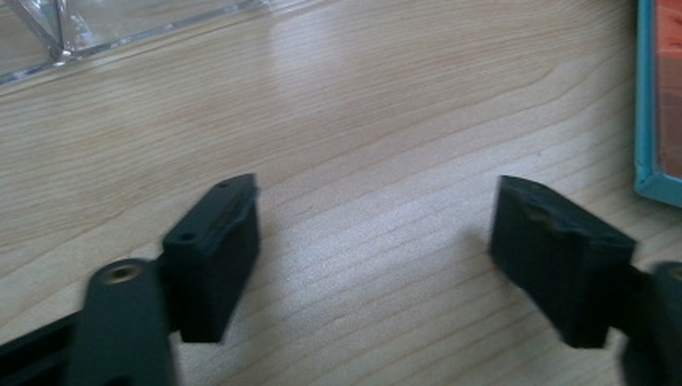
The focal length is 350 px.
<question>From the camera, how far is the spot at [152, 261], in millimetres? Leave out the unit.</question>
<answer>66</answer>
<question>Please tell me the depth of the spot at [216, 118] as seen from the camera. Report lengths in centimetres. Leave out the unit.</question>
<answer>12.6</answer>
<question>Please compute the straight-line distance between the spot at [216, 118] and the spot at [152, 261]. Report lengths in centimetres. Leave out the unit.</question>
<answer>7.2</answer>
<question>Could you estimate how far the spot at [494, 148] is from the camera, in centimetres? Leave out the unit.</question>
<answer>11.9</answer>
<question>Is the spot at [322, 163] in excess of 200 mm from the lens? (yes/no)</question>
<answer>No</answer>
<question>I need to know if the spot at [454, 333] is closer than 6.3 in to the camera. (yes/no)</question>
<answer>Yes</answer>
